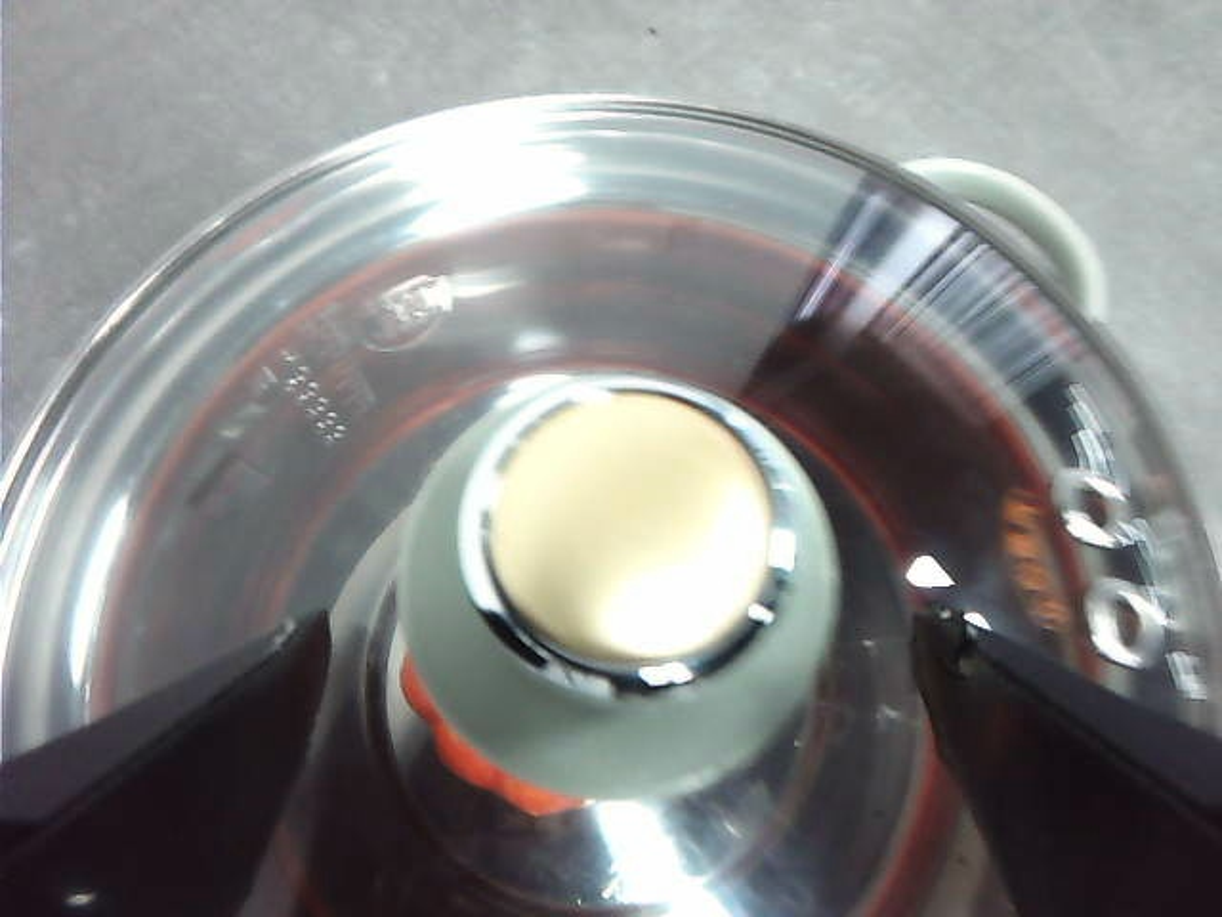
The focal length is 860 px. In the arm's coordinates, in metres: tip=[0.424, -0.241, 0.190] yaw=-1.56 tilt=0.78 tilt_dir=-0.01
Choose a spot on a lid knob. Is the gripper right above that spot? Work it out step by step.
Lid knob: pixel (631, 572)
Spot straight below the gripper: (624, 634)
Gap right in the image: about 0.001 m
Gap up in the image: about 0.005 m
Image right, in the arm's axes = (cos(yaw), sin(yaw)) = (cos(-1.56), sin(-1.56)) = (0.011, -1.000)
Image up, in the arm's axes = (-sin(yaw), cos(yaw)) = (1.000, 0.011)
Move = gap right * image right + gap up * image up = 0.001 * (0.011, -1.000) + 0.005 * (1.000, 0.011) = (0.005, -0.001) m
Target = tip + move = (0.424, -0.241) + (0.005, -0.001) = (0.429, -0.242) m
Length of the move = sqrt(0.005^2 + (-0.001)^2) = 0.005 m
Lined up (within 0.02 m)? 0.005 < 0.02, so yes
